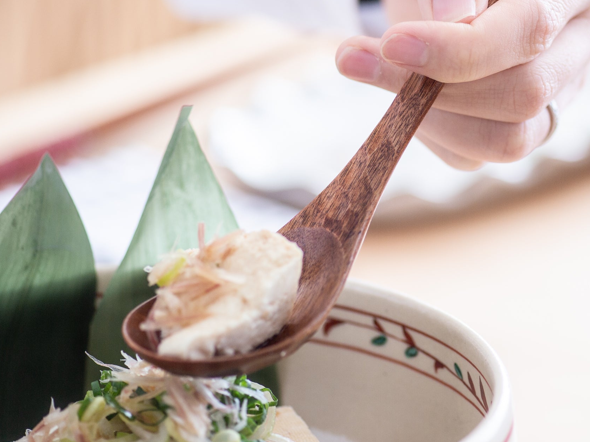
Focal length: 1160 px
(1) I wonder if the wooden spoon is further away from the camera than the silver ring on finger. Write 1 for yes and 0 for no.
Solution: 0
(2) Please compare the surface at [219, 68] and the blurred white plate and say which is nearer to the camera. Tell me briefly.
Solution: Closer: the blurred white plate
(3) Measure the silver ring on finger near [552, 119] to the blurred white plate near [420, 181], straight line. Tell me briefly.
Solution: Best guess: 177 mm.
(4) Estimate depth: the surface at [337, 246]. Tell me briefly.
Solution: 281 mm.
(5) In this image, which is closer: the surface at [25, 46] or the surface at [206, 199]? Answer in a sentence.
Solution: The closer one is the surface at [206, 199].
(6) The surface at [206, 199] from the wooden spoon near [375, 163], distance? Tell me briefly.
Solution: Estimated: 54 mm.
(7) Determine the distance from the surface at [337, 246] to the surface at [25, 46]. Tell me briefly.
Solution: Estimated: 534 mm.
